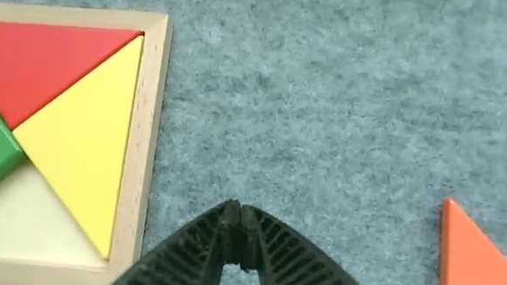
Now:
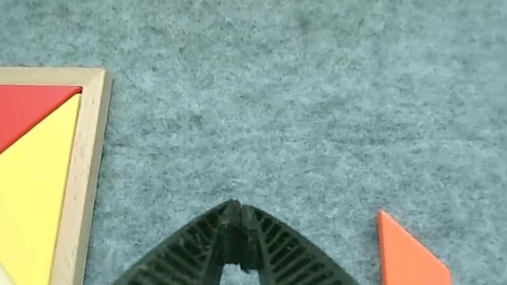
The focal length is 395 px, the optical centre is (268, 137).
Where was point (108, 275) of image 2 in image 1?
[161, 229]
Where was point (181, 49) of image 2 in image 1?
[252, 6]
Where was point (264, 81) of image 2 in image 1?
[337, 49]
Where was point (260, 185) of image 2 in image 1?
[323, 157]
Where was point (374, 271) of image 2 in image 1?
[433, 259]
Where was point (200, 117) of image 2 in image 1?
[267, 80]
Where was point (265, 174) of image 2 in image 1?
[329, 146]
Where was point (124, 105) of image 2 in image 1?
[188, 58]
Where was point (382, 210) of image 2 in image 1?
[449, 197]
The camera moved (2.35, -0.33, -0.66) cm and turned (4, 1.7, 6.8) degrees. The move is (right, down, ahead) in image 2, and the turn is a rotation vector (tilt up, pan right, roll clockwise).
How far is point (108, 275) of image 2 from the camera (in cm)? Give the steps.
In image 1: (161, 229)
Lens distortion: small
Corrected for the turn = (161, 229) rotated by (-4, -1.7, -6.8) degrees = (160, 273)
Parallax in x = 160 − 108 = 52 px
Pixels from centre = 160 − 268 = -108 px
Depth = (focal length × move right − pixels from centre × move ahead) ÷ parallax = (395 × 2.35 − (-108) × (-0.66)) ÷ 52 = (928.25 − 71.28) ÷ 52 = 856.97 ÷ 52 = 16.5 cm
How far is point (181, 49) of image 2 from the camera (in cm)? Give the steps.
In image 1: (252, 6)
Lens distortion: small
Corrected for the turn = (252, 6) rotated by (-4, -1.7, -6.8) degrees = (227, 39)
Parallax in x = 227 − 181 = 46 px
Pixels from centre = 227 − 268 = -41 px
Depth = (focal length × move right − pixels from centre × move ahead) ÷ parallax = (395 × 2.35 − (-41) × (-0.66)) ÷ 46 = (928.25 − 27.06) ÷ 46 = 901.19 ÷ 46 = 19.6 cm
